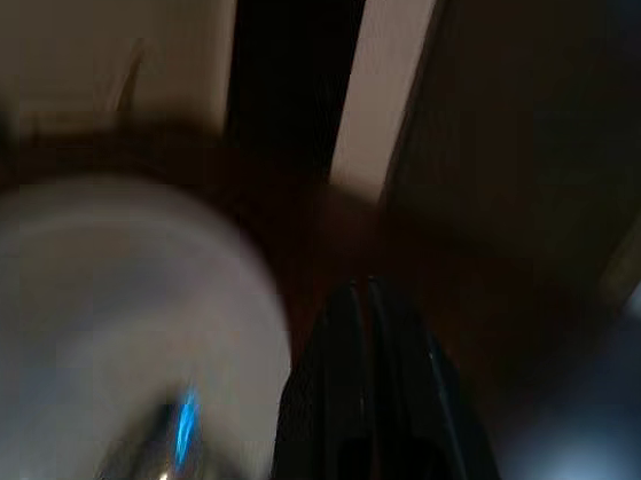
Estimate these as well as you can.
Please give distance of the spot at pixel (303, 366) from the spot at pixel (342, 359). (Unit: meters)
0.008 m
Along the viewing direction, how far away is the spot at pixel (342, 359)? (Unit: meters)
0.074 m
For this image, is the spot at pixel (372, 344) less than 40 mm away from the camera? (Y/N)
N
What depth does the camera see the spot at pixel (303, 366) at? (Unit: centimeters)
7.8 cm
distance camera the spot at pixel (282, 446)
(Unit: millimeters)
67 mm
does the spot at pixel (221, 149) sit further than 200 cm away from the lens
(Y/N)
N
